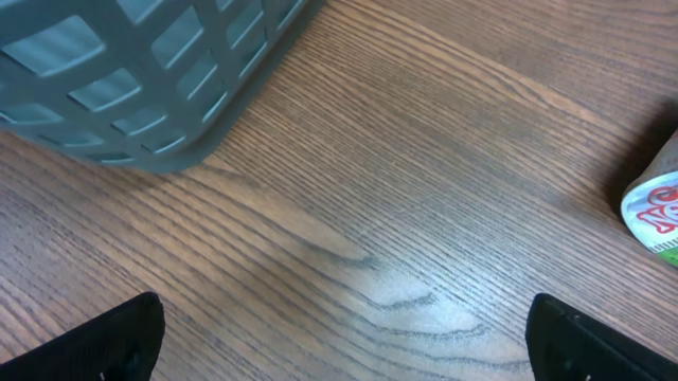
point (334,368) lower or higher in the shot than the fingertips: Lower
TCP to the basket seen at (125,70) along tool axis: 5 cm
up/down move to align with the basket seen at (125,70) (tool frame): Up 6 cm
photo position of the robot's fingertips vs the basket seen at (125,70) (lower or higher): Lower
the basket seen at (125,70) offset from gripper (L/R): Left 7 cm
